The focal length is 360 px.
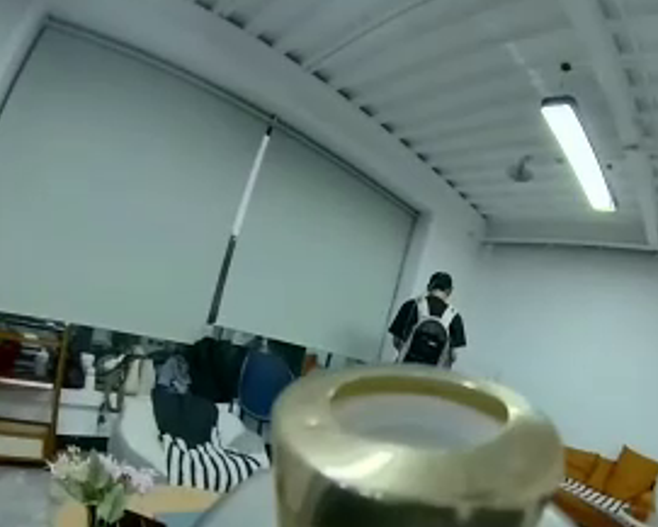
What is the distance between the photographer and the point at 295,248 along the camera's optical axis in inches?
116.97

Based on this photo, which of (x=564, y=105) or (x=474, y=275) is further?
(x=474, y=275)

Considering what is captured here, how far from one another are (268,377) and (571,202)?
300.4 centimetres

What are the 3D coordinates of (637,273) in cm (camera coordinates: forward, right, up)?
(270.9, 267.5, 12.7)

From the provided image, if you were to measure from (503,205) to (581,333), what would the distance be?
4.842ft

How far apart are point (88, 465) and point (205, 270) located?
83.93 inches

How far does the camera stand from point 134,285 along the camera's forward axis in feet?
7.531

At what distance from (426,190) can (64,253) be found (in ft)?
9.388

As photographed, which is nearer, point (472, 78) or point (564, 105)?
point (564, 105)

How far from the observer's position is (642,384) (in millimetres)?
2278

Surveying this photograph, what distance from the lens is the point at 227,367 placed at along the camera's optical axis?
2.528 meters

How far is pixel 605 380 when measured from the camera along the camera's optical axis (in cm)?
251.7

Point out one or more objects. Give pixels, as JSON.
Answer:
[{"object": "small container", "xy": [396, 518]}]

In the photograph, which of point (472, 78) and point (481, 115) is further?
point (481, 115)

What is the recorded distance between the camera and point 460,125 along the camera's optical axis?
9.134 ft

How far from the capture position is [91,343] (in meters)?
2.113

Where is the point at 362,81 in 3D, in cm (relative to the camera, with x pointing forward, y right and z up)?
(269.1, 21.5, 129.9)

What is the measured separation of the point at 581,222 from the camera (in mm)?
3204
